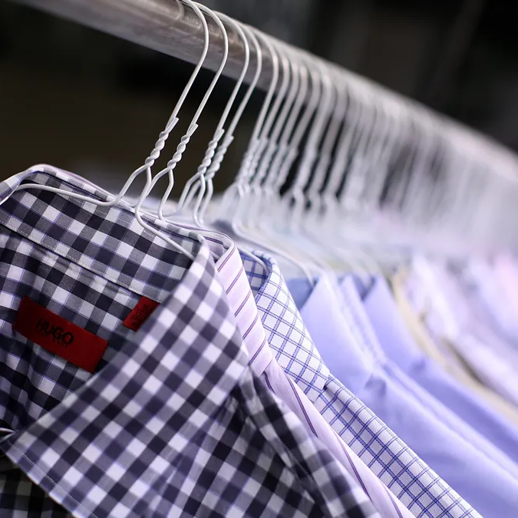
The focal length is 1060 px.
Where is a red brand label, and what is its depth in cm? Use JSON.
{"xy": [58, 334], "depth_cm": 73.2}
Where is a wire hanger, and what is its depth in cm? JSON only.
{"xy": [219, 134], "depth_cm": 80.2}
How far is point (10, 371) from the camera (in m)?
0.752
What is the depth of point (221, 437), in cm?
71.1
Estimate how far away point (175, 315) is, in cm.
67.5
